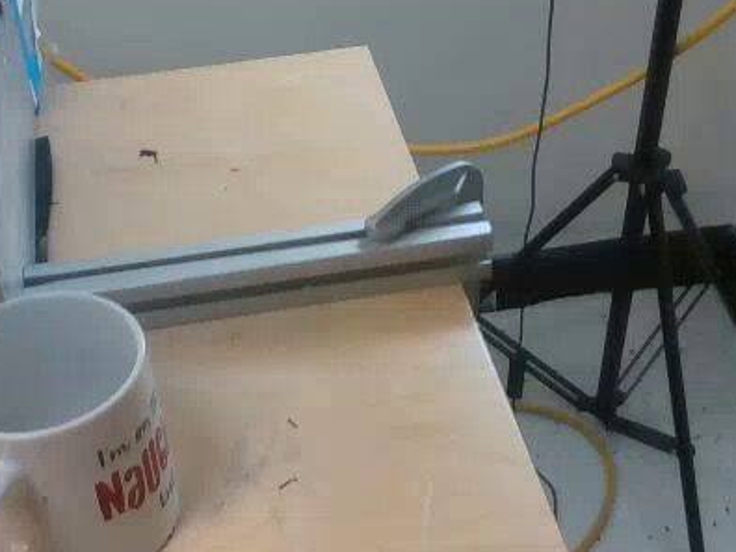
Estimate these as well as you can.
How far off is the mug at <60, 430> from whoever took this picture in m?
0.39
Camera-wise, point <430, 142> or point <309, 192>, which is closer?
point <309, 192>
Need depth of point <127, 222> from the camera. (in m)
0.66
